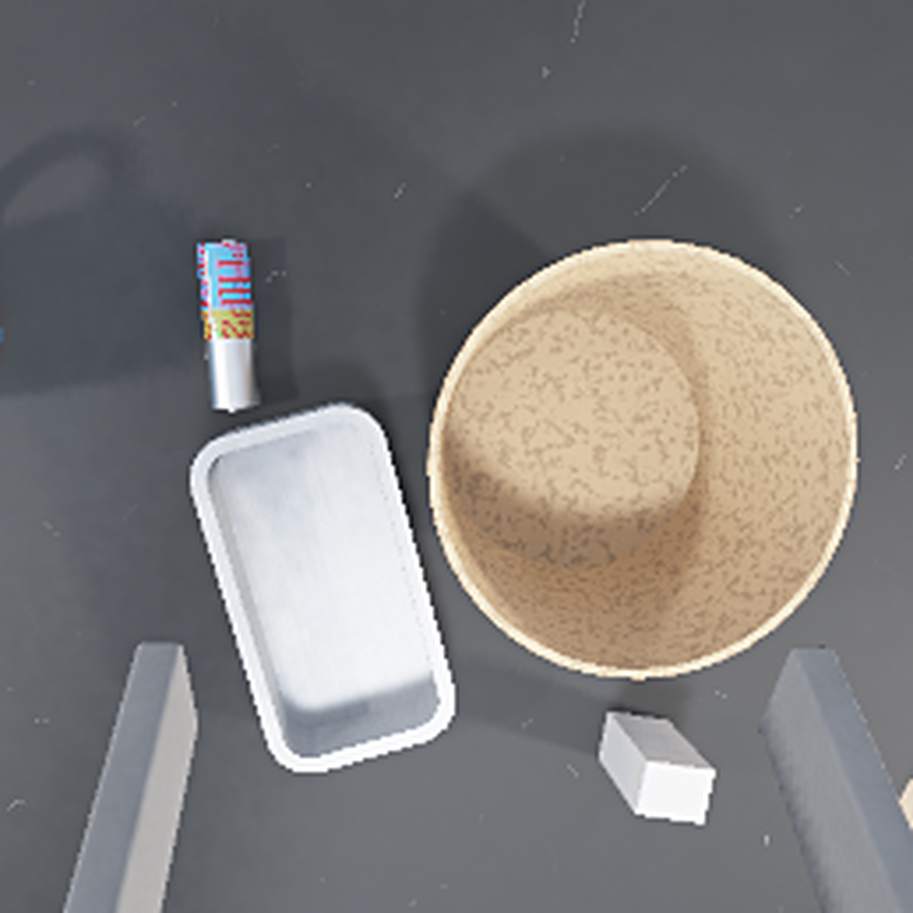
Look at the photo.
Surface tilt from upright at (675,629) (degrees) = 7°
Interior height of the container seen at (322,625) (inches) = 1.4 inches
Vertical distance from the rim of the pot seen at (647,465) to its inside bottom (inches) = 4.1 inches
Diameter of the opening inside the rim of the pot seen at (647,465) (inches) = 5.8 inches
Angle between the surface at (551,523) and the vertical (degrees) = 90°
